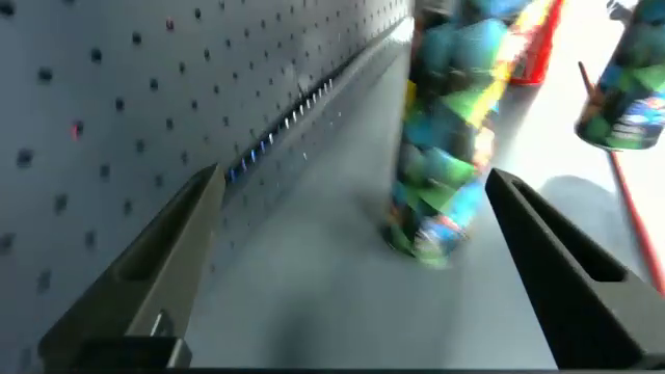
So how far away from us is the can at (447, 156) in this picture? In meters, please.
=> 0.200
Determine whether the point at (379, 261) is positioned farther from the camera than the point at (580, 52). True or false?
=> false
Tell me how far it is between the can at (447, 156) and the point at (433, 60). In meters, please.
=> 0.056
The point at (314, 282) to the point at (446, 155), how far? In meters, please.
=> 0.135
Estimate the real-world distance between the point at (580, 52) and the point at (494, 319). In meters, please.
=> 0.587
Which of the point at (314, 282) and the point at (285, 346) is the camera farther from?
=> point at (314, 282)
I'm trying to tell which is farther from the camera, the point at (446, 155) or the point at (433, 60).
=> point at (446, 155)
